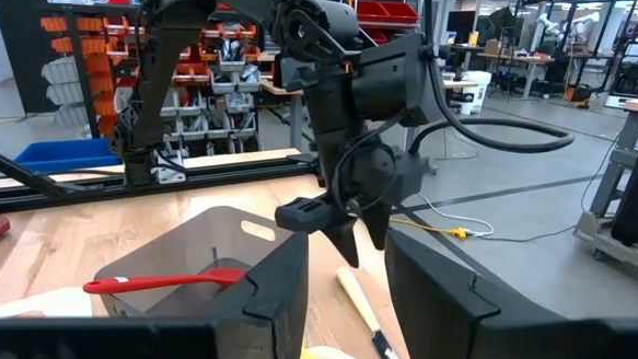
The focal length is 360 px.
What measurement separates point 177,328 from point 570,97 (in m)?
7.35

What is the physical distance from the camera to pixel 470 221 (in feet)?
8.06

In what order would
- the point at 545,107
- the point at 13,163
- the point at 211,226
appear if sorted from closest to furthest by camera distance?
1. the point at 211,226
2. the point at 13,163
3. the point at 545,107

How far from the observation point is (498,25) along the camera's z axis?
18.150ft

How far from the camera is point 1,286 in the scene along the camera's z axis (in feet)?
1.44

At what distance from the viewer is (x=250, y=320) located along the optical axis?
0.184ft

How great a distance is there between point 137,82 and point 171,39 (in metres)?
0.12

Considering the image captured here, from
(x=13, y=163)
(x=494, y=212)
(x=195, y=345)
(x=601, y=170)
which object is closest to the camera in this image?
(x=195, y=345)

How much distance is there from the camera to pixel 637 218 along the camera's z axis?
1907 mm

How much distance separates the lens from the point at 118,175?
73.5cm

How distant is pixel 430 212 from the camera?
2.56m

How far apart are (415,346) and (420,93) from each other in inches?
9.65

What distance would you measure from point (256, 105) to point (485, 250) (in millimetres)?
1733

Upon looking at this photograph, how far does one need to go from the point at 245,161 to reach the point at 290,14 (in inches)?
22.16

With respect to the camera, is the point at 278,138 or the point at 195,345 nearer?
the point at 195,345

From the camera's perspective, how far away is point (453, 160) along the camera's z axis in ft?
11.83

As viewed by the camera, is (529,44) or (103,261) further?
(529,44)

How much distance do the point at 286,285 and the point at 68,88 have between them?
3.06m

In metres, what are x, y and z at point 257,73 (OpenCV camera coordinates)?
(-0.409, -0.700, 2.357)

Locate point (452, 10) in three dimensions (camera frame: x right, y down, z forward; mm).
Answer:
(2029, -2575, 5461)

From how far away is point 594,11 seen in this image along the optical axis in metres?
5.43

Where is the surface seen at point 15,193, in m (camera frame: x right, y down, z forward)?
(-0.559, 0.025, 0.635)

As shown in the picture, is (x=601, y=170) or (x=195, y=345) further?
(x=601, y=170)
